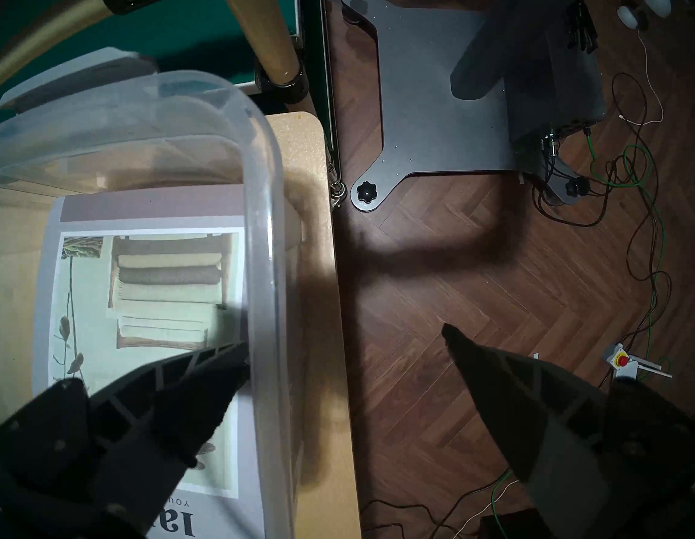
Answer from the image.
Could you work out the distance between pixel column 355, row 208 and pixel column 532, row 220? Answer in centimetres.
~65.7 centimetres
How much distance separates the camera from pixel column 355, row 208? Answer in centimetres.
~100.7 centimetres
Could you check which is nearer to the camera, pixel column 586, row 198 or pixel column 585, row 99?
Pixel column 585, row 99
How far is pixel column 586, row 198 to pixel column 585, row 99? Answer in centimetres.
~52.4 centimetres
How far is pixel column 345, row 320 from me, looking through this camera? Answer in centimetres.
~107.0 centimetres
Give me the range from the camera to pixel column 471, row 227. Answer in centimetres.
~102.9 centimetres
In this picture, how far from the camera is pixel column 382, row 295? Answer in centimetres.
~105.9 centimetres
Give me the range from the camera to pixel column 532, row 220. Answer in centimetres.
~102.3 centimetres
